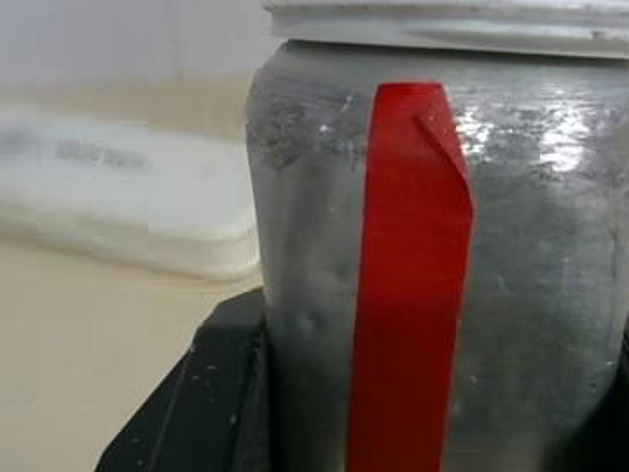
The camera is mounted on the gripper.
**Question:** Given 0.1m, is the surface at x=313, y=70 nearer the camera than that?
(a) No
(b) Yes
**Answer:** b

**Question:** Please determine how far apart the surface at x=497, y=257 and the surface at x=413, y=226 are.
**Answer:** 0.008m.

**Question:** Estimate the distance from the camera to the surface at x=497, y=257.
(a) 0.061m
(b) 0.102m
**Answer:** a

**Question:** The surface at x=605, y=21: more than 0.03m from the lens or not?
(a) No
(b) Yes
**Answer:** b

**Question:** Would you say the surface at x=380, y=287 sits under 0.09m away from the camera?
(a) No
(b) Yes
**Answer:** b

**Question:** What is the depth value of the surface at x=612, y=390?
(a) 0.046m
(b) 0.071m
(c) 0.109m
**Answer:** b

